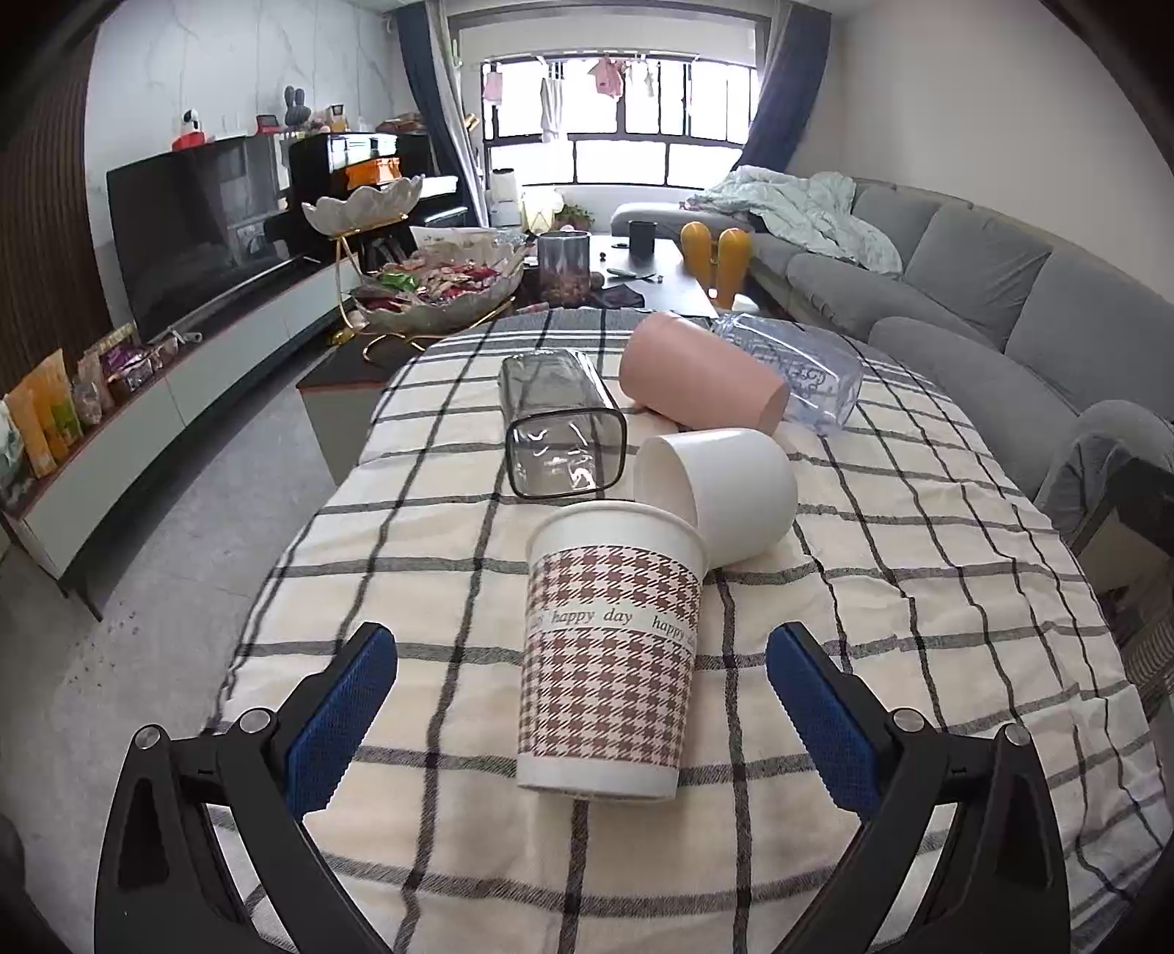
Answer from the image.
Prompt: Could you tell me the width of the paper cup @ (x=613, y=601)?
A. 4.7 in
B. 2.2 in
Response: B

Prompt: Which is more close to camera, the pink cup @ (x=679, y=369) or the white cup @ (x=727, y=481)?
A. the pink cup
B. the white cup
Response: B

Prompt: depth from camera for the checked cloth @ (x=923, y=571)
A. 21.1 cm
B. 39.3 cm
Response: A

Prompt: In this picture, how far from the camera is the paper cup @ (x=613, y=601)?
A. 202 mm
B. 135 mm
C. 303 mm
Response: B

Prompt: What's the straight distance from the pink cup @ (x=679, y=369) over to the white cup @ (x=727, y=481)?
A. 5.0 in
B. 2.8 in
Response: A

